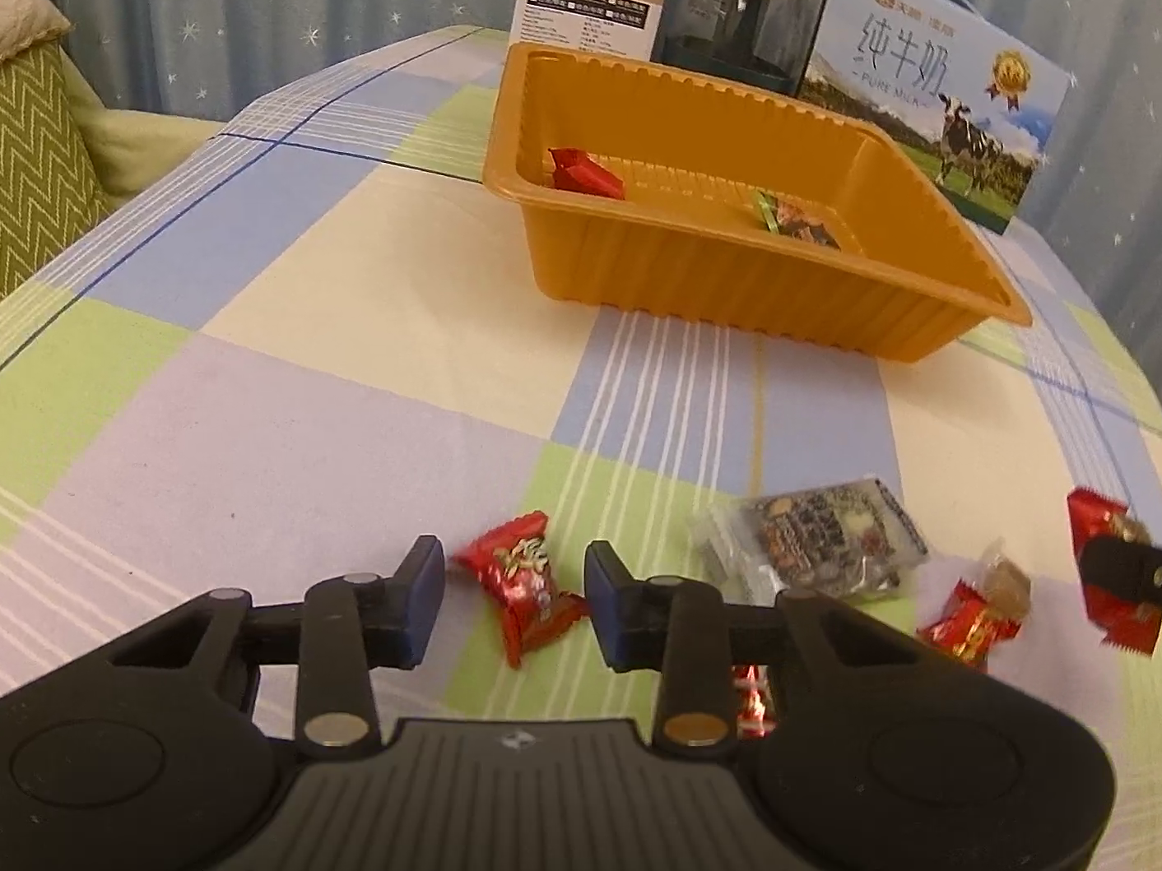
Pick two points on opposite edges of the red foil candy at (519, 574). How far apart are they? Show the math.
True span: about 3.6 cm
Endpoints: (495, 527), (553, 640)
Span in pixels = sqrt((553 - 495)^2 + (640 - 527)^2) = 127 px
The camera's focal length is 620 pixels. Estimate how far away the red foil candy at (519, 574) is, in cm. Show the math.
Depth = focal length * true span / span in pixels = 620 * 3.6 / 127 = 17.6 cm
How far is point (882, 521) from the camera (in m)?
0.181
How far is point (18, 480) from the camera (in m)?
0.164
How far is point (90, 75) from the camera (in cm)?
85.0
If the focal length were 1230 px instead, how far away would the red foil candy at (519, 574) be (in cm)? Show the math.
Depth = focal length * true span / span in pixels = 1230 * 3.6 / 127 = 34.9 cm
